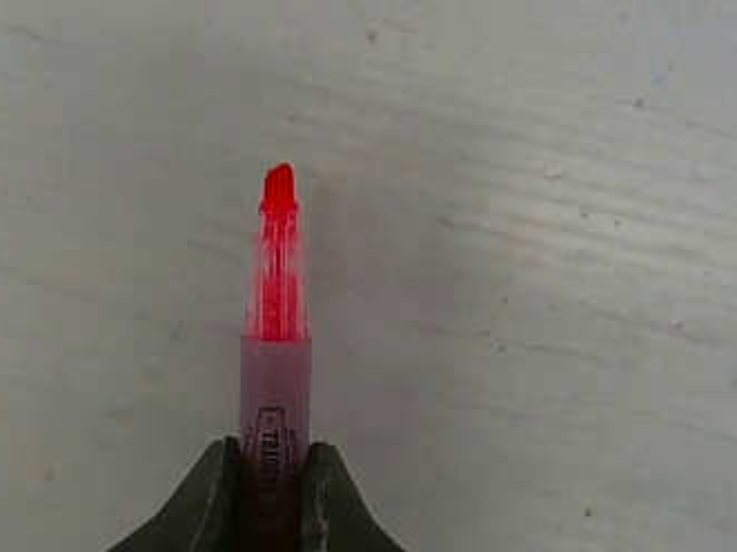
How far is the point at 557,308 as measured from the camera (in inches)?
6.64

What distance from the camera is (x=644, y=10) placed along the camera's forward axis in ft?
0.540

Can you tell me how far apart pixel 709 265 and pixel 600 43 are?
0.046 m

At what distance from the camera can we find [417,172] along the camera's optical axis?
0.168 metres

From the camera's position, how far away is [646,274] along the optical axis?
168 millimetres

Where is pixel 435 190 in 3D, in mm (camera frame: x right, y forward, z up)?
(12, 168, 16)

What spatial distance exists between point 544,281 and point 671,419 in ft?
0.119

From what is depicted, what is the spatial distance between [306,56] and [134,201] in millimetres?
43

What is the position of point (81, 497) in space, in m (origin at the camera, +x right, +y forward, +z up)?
(-0.060, 0.174, -0.046)

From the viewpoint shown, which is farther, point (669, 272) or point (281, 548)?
point (669, 272)

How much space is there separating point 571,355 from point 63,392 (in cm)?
10.1

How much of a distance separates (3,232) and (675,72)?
0.430 ft

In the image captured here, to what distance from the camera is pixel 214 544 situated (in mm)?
98

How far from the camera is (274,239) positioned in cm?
14.5

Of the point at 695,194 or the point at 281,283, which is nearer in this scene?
the point at 281,283

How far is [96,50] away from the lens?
16.8 cm

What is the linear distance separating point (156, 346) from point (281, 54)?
0.061m

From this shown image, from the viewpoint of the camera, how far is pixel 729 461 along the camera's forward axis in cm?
16.9

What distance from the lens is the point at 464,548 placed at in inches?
6.78

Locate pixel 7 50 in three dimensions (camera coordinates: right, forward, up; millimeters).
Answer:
(-70, 169, 44)
